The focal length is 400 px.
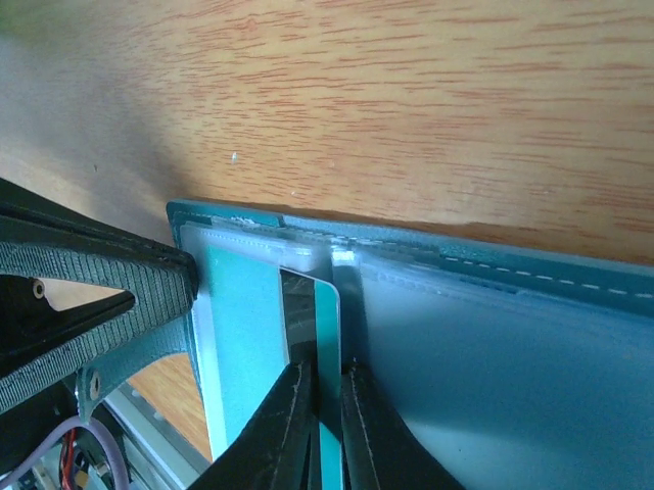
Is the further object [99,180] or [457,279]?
[99,180]

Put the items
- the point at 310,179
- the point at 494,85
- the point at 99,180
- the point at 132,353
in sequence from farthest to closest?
the point at 99,180 → the point at 132,353 → the point at 310,179 → the point at 494,85

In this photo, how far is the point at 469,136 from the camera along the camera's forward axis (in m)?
0.067

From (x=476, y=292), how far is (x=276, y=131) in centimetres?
5.9

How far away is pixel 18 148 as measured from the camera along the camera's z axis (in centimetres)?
25.7

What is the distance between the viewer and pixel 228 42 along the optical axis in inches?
3.92

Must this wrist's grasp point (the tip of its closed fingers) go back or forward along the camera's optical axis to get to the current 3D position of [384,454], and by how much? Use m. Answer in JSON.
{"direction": "back", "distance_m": 0.039}

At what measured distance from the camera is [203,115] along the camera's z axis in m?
0.115

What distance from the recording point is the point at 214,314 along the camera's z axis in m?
0.126

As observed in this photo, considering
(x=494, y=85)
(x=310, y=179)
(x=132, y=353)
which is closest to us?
(x=494, y=85)

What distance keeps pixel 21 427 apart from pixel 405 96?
1.139 feet

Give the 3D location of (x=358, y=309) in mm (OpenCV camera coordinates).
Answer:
(7, 14, 86)

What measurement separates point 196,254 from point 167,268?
0.047 ft

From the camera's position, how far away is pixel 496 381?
68mm

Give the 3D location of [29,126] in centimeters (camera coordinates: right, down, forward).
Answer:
(-17.0, -6.7, 22.9)

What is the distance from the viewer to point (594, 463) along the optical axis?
6.0 centimetres

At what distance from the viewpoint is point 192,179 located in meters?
0.127

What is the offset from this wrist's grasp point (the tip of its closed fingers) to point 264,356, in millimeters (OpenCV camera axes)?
(-17, -2, 16)

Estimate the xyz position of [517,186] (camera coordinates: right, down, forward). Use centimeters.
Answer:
(3.1, -0.9, 6.4)

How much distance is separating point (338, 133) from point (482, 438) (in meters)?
0.065

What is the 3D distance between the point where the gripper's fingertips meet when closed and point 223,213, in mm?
56

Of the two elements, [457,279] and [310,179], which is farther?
[310,179]

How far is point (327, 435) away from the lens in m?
0.092

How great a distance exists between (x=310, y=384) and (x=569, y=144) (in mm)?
65

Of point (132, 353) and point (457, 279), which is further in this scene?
point (132, 353)

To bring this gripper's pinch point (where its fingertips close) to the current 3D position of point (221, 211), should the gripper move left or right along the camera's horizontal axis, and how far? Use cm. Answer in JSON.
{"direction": "left", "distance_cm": 3.1}

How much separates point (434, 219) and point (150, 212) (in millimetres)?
118
